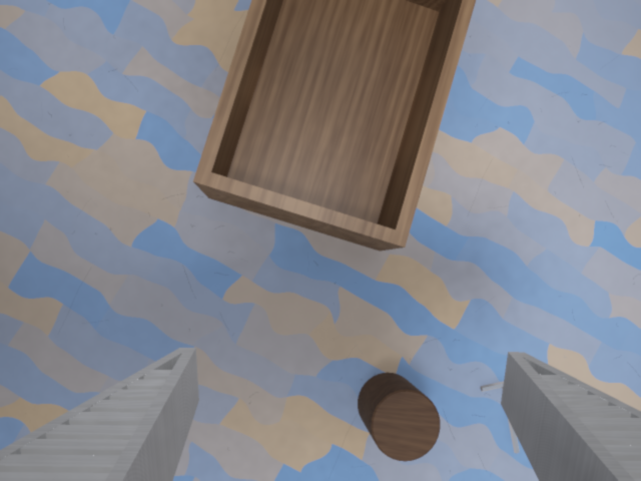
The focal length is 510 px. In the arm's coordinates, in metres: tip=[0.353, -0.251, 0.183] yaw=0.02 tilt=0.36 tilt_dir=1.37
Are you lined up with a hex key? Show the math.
Hex key: at (512, 433)
Spot straight below the gripper: (308, 315)
Gap right in the image ≈ 0.123 m
Gap up in the image ≈ -0.069 m
Image right, in the arm's axes = (cos(yaw), sin(yaw)) = (cos(0.02), sin(0.02)) = (1.000, 0.020)
Image up, in the arm's axes = (-sin(yaw), cos(yaw)) = (-0.020, 1.000)
Move = gap right · image right + gap up · image up = 0.123 · (1.000, 0.020) + (-0.069) · (-0.020, 1.000) = (0.124, -0.067) m
Goal = tip + move = (0.353, -0.251) + (0.124, -0.067) = (0.477, -0.318) m
Length of the move = √(0.124² + (-0.067)²) = 0.141 m
Lined up (within 0.02 m)? 0.141 ≥ 0.02, so no
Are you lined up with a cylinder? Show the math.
Cylinder: at (399, 417)
Spot straight below the gripper: (308, 315)
Gap right in the image ≈ 0.044 m
Gap up in the image ≈ -0.047 m
Image right, in the arm's axes = (cos(yaw), sin(yaw)) = (cos(0.02), sin(0.02)) = (1.000, 0.020)
Image up, in the arm's axes = (-sin(yaw), cos(yaw)) = (-0.020, 1.000)
Move = gap right · image right + gap up · image up = 0.044 · (1.000, 0.020) + (-0.047) · (-0.020, 1.000) = (0.045, -0.046) m
Goal = tip + move = (0.353, -0.251) + (0.045, -0.046) = (0.398, -0.297) m
Length of the move = √(0.045² + (-0.046)²) = 0.064 m
Lined up (within 0.02 m)? 0.064 ≥ 0.02, so no
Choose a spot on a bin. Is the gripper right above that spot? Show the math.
Bin: at (335, 113)
Spot straight below the gripper: (308, 315)
Gap right in the image ≈ 0.014 m
Gap up in the image ≈ 0.120 m
Image right, in the arm's axes = (cos(yaw), sin(yaw)) = (cos(0.02), sin(0.02)) = (1.000, 0.020)
Image up, in the arm's axes = (-sin(yaw), cos(yaw)) = (-0.020, 1.000)
Move = gap right · image right + gap up · image up = 0.014 · (1.000, 0.020) + 0.120 · (-0.020, 1.000) = (0.012, 0.120) m
Goal = tip + move = (0.353, -0.251) + (0.012, 0.120) = (0.365, -0.131) m
Length of the move = √(0.012² + 0.120²) = 0.121 m
Lined up (within 0.02 m)? 0.121 ≥ 0.02, so no
